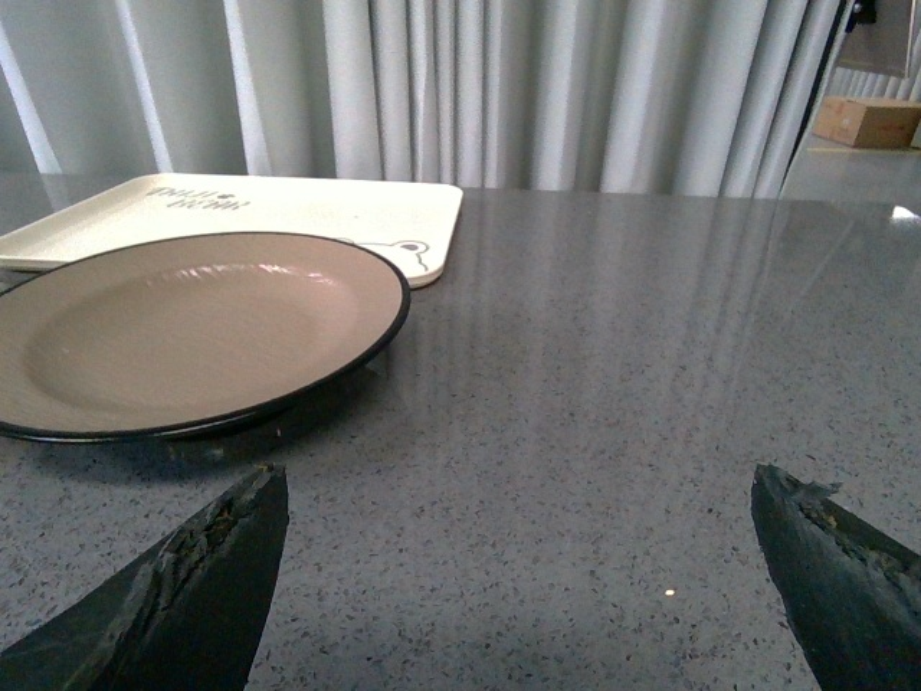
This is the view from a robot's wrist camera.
Measure the sideways offset of the plate at pixel 180,337 from the jaws.
1) left by 6.8 in 2) right by 6.8 in
1
How far to go forward till I'm level with the plate at pixel 180,337?
1) 8.5 in 2) 16.7 in
1
